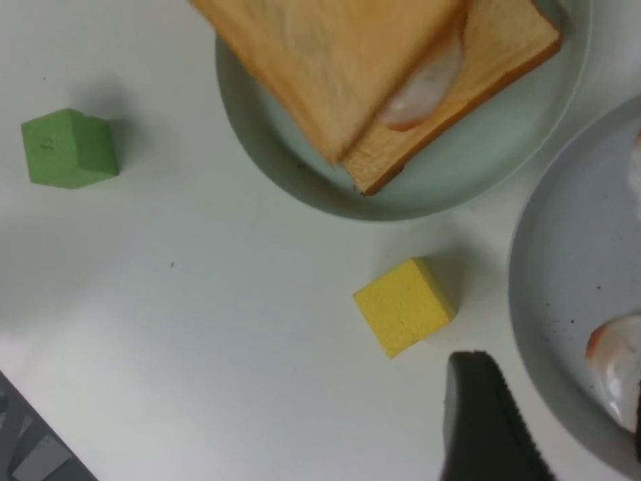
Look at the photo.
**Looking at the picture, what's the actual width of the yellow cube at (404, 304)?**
3.8 cm, roughly.

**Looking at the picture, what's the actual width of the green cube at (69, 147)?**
5.0 cm, roughly.

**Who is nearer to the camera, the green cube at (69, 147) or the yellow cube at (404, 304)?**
That would be the yellow cube.

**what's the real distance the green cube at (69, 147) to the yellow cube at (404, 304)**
It comes to 20.6 cm.

